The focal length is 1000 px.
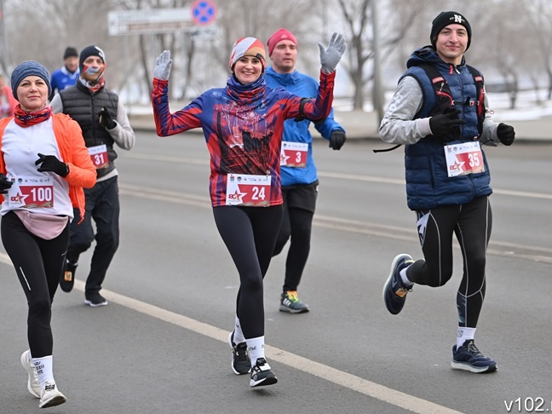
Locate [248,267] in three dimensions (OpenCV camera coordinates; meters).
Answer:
(-0.15, 0.34, 5.56)

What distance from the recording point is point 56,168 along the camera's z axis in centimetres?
540

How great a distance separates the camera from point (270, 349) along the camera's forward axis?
255 inches

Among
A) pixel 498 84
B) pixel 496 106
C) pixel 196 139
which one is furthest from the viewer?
pixel 498 84

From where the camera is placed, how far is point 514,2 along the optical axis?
54.6 m

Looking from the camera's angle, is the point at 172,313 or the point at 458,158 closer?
the point at 458,158

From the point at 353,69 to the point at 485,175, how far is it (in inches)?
1856

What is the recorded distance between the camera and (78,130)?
574cm

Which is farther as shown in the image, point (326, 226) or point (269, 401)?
point (326, 226)

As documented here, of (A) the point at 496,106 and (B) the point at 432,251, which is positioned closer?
(B) the point at 432,251

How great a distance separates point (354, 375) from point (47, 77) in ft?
8.03

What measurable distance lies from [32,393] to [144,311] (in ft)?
7.14

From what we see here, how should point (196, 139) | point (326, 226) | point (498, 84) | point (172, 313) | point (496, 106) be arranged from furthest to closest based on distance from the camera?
point (498, 84), point (496, 106), point (196, 139), point (326, 226), point (172, 313)

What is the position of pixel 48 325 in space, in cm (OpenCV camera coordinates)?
(-125, 65, 547)

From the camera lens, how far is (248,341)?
5.56 m

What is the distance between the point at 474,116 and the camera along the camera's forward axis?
5786 mm

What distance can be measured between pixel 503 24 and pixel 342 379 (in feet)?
171

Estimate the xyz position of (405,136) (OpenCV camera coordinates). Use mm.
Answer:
(729, -394, 5616)

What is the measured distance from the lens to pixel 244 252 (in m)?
5.57

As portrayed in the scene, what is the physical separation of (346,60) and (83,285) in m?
58.8

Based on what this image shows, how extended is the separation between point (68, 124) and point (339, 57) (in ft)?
5.19

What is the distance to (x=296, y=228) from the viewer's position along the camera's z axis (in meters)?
7.53

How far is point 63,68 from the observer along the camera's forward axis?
1380 cm
